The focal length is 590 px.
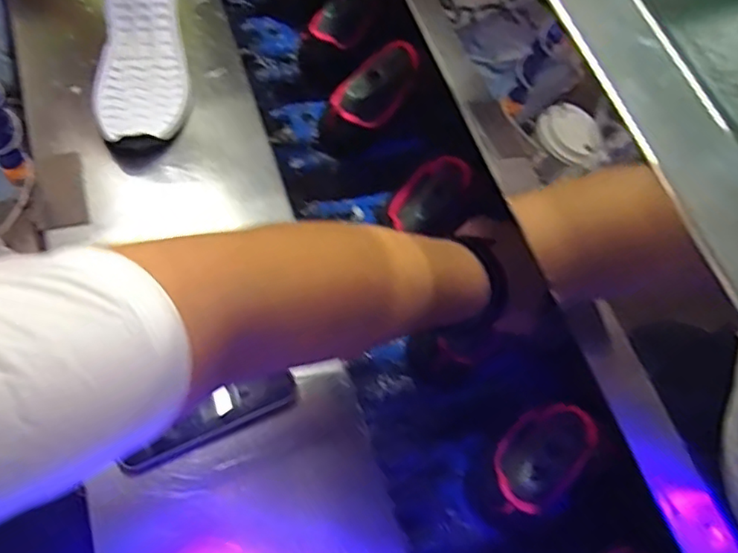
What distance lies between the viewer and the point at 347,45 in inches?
29.62

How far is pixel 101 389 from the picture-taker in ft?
0.672

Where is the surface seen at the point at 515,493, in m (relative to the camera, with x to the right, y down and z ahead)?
(0.114, 0.177, 0.491)

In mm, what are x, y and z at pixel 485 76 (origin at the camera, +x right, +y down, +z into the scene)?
(174, -317, 1024)

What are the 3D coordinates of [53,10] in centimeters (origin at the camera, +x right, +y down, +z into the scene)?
(-40.3, -33.6, 73.0)

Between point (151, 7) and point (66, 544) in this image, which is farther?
point (151, 7)

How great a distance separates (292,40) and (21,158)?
39.4 cm

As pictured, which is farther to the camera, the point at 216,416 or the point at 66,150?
the point at 66,150

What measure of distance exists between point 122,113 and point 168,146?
6.2 cm

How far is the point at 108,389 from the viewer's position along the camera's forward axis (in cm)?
20.7

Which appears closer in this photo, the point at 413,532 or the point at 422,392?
the point at 413,532

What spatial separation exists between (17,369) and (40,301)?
0.030 m

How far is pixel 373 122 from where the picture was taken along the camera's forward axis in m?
0.693

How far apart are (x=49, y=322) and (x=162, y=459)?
0.299m

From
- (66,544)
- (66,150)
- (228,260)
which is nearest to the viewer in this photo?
(228,260)

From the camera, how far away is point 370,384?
59.7 cm

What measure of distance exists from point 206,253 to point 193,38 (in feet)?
1.749

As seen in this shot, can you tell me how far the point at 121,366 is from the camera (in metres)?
0.209

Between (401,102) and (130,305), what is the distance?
525mm

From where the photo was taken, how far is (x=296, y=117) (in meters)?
0.741

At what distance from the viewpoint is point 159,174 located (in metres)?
0.622

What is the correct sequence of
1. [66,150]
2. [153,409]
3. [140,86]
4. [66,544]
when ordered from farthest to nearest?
1. [140,86]
2. [66,150]
3. [66,544]
4. [153,409]

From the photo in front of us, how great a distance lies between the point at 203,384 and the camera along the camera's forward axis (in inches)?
10.92
